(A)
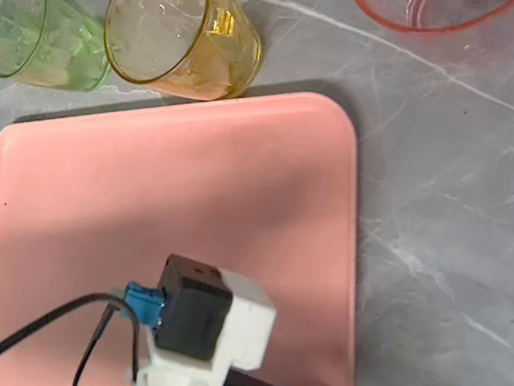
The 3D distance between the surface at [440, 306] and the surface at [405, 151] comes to 81 mm.
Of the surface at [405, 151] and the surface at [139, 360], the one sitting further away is the surface at [405, 151].
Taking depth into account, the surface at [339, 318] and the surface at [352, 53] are 153 mm apart.
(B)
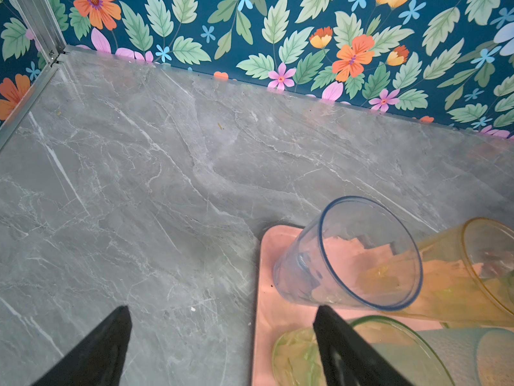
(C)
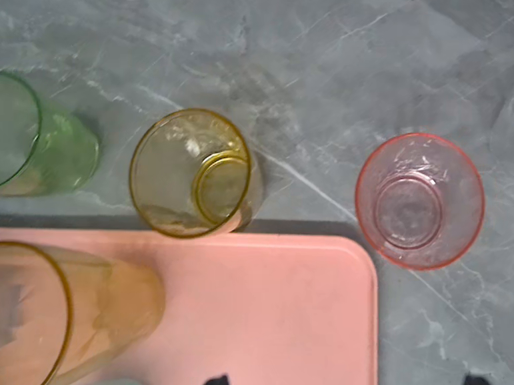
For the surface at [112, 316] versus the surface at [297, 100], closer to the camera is the surface at [112, 316].
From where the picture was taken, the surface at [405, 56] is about 382 mm away.
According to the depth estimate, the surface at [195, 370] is 388 mm from the camera.
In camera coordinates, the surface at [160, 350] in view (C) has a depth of 397 mm.
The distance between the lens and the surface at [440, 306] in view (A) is 296 mm.
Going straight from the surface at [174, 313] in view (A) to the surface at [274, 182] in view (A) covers 158 mm.
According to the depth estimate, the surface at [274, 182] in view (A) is 341 mm from the camera.
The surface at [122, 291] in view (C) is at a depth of 338 mm.
